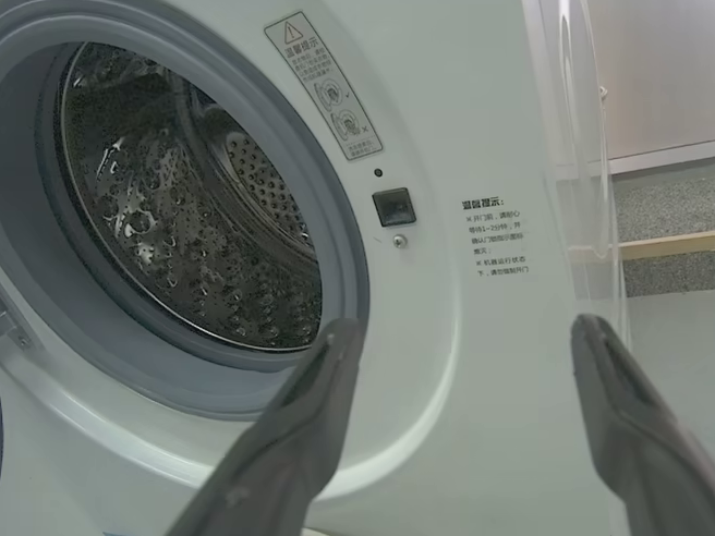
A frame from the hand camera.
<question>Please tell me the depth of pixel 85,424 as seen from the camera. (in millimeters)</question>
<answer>about 560 mm</answer>
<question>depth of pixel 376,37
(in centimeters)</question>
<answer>about 25.0 cm</answer>
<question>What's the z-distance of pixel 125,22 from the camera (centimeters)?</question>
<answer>about 32.5 cm</answer>
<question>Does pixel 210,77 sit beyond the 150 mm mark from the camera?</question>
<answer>yes</answer>
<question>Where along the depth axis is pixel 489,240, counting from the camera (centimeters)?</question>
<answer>about 27.6 cm</answer>
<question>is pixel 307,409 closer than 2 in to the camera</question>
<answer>no</answer>
